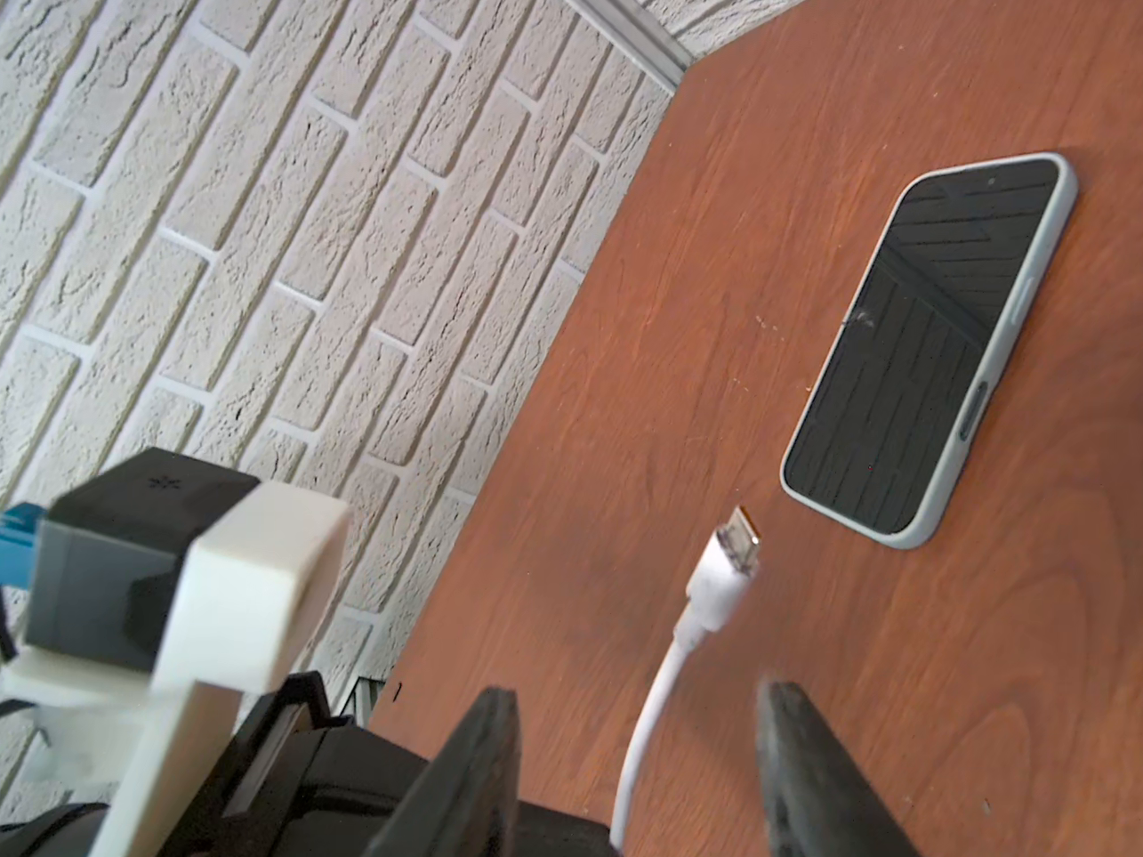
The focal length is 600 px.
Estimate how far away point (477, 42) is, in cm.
60.3
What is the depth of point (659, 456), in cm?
37.6
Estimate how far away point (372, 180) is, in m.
0.58
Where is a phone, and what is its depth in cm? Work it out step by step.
Location: (925, 339)
Endpoints: (846, 524), (1000, 160)
Apparent size = sqrt((1000 - 846)**2 + (524 - 160)**2) = 395 px
Physical size ~ 15.4 cm
Depth = focal length * physical size / apparent size = 600 * 15.4 / 395 = 23.4 cm
